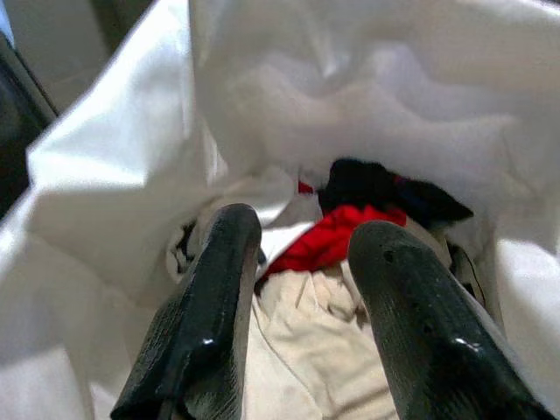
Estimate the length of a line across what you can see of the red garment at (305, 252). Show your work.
Physical size ≈ 14.5 cm
Edge pixels: (265, 276), (379, 211)
Size in pixels = sqrt((379 - 265)^2 + (276 - 211)^2) = 131 px
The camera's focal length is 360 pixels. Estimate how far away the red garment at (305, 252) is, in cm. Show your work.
Distance = focal length * physical size / size in pixels = 360 * 14.5 / 131 = 39.8 cm
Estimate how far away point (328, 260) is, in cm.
38.0
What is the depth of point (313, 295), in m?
0.363
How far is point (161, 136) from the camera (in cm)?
23.0
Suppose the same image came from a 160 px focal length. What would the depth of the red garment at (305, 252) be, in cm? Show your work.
Distance = focal length * physical size / size in pixels = 160 * 14.5 / 131 = 17.7 cm
